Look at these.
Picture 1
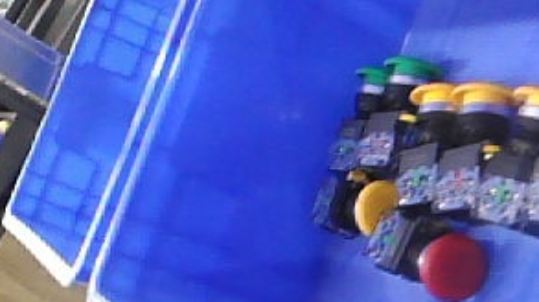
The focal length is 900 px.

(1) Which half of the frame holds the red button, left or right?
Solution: Right
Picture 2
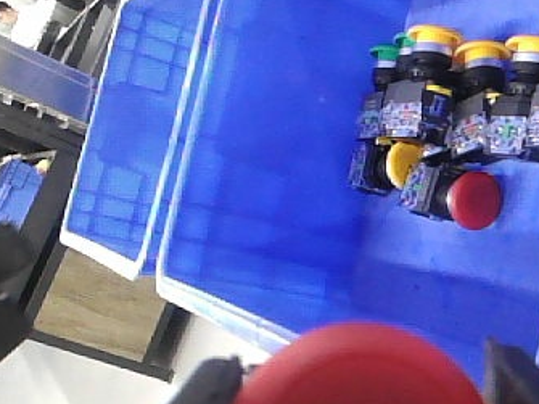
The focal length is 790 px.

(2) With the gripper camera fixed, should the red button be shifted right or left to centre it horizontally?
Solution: Left
